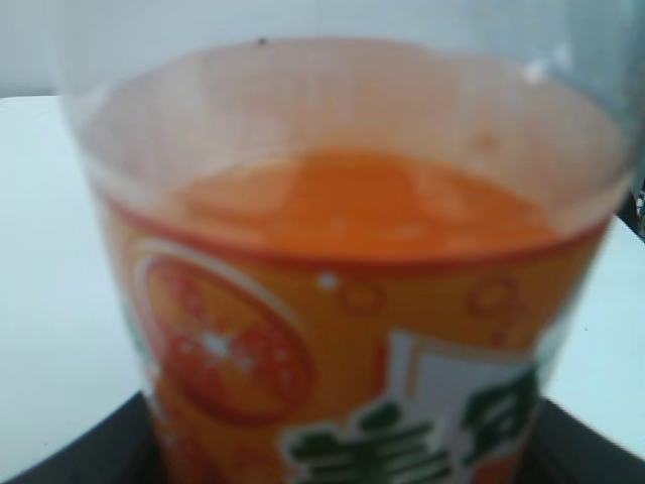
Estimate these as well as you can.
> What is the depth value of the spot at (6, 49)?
About 50.3 centimeters
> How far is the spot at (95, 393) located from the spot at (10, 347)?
About 5.5 centimeters
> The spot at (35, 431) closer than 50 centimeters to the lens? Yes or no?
Yes
